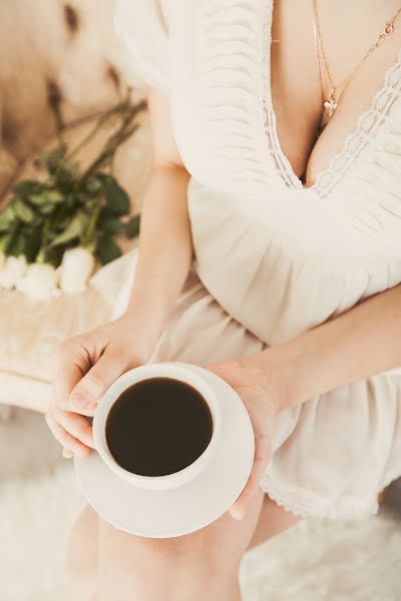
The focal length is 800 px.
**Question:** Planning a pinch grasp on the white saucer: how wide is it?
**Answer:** ~5.1 inches

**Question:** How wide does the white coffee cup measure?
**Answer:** ~3.8 inches

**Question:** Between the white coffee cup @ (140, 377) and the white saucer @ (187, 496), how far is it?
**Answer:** ~3.9 inches

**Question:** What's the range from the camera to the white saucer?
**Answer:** ~24.0 inches

